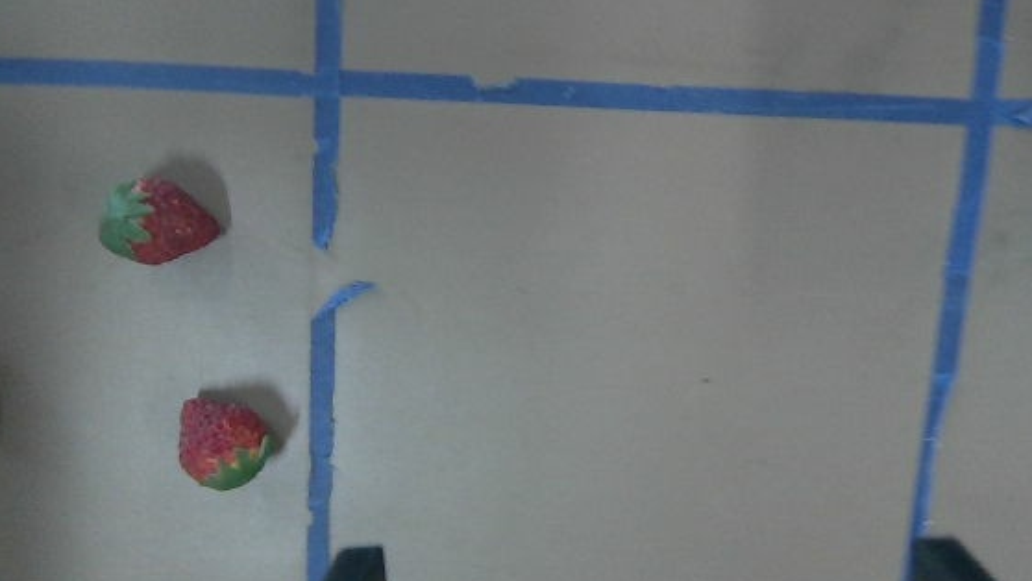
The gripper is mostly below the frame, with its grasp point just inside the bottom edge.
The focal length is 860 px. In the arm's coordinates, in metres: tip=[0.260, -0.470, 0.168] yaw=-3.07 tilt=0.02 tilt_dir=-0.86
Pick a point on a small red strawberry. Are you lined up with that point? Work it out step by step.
Small red strawberry: at (154, 222)
Going straight down, the gripper lands at: (620, 361)
Offset right in the image ≈ -0.164 m
Offset up in the image ≈ 0.060 m
Image right, in the arm's axes = (cos(yaw), sin(yaw)) = (cos(-3.07), sin(-3.07)) = (-0.997, -0.072)
Image up, in the arm's axes = (-sin(yaw), cos(yaw)) = (0.072, -0.997)
Move = offset right × image right + offset up × image up = -0.164 × (-0.997, -0.072) + 0.060 × (0.072, -0.997) = (0.168, -0.048) m
Goal = tip + move = (0.260, -0.470) + (0.168, -0.048) = (0.428, -0.518) m
Distance to move = √(0.168² + (-0.048)²) = 0.175 m
Lined up (within 0.02 m)? 0.175 ≥ 0.02, so no
